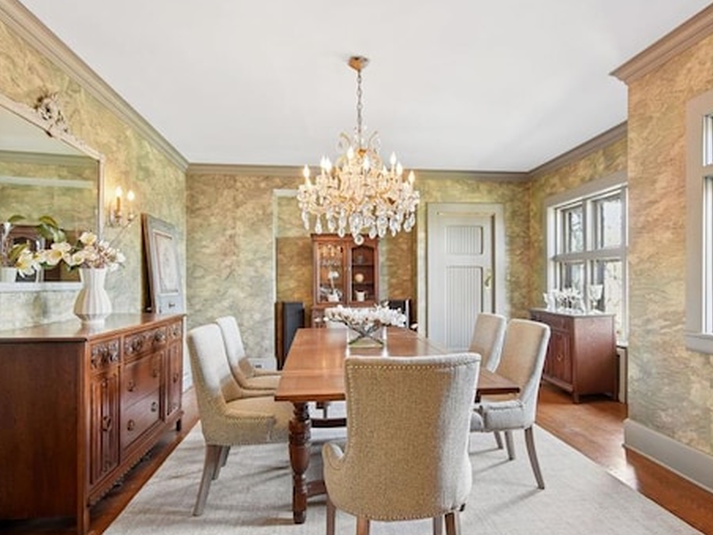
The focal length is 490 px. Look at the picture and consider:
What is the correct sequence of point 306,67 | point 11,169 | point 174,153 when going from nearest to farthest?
1. point 11,169
2. point 306,67
3. point 174,153

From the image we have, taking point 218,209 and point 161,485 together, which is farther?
point 218,209

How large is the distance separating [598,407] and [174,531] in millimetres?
3759

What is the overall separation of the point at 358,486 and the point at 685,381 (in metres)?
2.31

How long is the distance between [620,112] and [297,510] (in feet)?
13.2

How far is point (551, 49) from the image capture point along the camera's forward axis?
298cm

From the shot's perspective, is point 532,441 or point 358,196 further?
point 358,196

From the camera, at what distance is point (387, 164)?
6090 mm

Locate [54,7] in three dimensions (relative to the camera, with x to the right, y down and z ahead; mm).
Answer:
(-1593, -1385, 2700)

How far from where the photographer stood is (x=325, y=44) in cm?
299

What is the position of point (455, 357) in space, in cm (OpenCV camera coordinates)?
(34, 31, 166)

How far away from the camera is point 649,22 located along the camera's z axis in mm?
2673

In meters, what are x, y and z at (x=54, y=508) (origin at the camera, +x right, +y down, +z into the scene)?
(-1.43, 1.15, 2.46)

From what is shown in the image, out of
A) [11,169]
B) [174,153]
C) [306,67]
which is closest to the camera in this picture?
[11,169]

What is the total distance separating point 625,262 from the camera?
15.6ft

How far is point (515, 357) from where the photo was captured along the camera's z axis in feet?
9.70

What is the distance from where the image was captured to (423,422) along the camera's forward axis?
1.68 metres

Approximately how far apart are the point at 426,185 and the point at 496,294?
174 cm

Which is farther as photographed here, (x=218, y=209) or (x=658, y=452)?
(x=218, y=209)

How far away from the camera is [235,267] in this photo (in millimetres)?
6291

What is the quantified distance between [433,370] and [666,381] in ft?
7.52

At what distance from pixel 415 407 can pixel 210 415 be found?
1355 mm

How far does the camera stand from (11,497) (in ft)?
8.00
